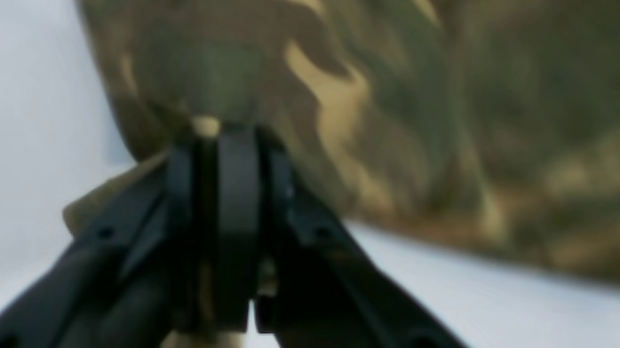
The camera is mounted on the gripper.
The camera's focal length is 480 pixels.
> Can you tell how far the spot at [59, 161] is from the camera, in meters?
0.181 meters
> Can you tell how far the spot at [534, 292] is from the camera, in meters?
0.203 meters
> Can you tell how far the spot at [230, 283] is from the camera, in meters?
0.093 meters
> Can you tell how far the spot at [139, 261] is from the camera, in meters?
0.078 meters
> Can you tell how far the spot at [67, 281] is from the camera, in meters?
0.068 meters
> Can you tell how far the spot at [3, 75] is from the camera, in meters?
0.177 meters
